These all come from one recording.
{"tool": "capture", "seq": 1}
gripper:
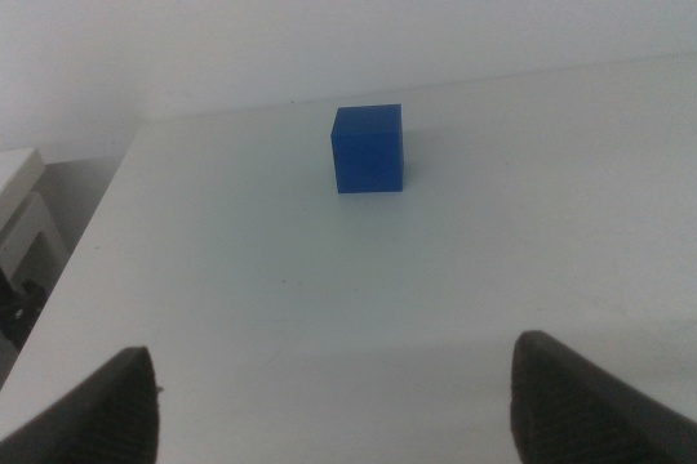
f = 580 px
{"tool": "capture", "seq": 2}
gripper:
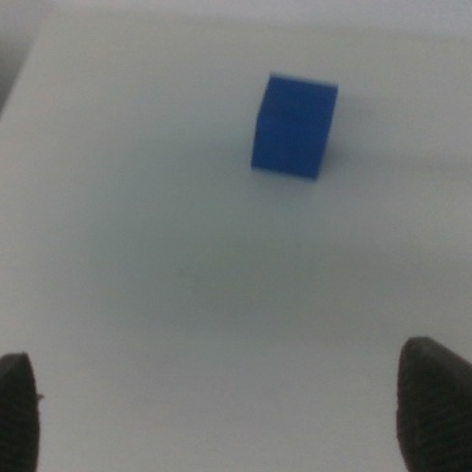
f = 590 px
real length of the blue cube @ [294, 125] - 0.07 m
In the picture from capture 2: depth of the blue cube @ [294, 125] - 0.37 m
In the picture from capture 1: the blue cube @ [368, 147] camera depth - 0.41 m
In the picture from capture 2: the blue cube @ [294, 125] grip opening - 0.05 m
